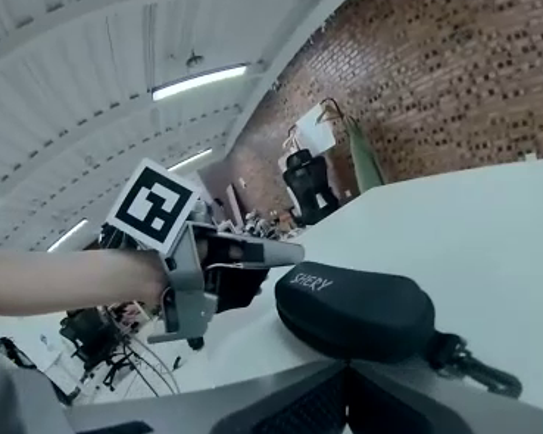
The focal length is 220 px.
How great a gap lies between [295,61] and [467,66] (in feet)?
7.331

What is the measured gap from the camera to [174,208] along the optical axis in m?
0.197

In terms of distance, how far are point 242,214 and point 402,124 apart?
21.204 feet

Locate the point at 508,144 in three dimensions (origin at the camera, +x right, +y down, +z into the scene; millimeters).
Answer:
(1779, -681, 1108)

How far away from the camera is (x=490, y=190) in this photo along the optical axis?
9.74 inches

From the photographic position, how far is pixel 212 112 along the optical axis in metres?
4.692

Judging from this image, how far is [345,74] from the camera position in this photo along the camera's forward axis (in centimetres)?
228.8

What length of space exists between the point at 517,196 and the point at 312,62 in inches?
121.64

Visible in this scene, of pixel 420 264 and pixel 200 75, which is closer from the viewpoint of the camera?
pixel 420 264

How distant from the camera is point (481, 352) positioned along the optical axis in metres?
0.082

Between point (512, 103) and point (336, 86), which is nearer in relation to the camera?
point (512, 103)

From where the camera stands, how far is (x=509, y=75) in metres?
0.914

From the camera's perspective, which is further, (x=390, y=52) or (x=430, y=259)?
(x=390, y=52)

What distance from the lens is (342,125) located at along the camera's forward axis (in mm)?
2322

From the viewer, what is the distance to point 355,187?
2928 mm

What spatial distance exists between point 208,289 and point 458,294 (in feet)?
0.809

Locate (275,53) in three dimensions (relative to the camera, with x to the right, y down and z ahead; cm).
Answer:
(-7.2, -243.3, 311.3)

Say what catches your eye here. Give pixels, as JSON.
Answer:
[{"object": "case", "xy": [355, 309]}]
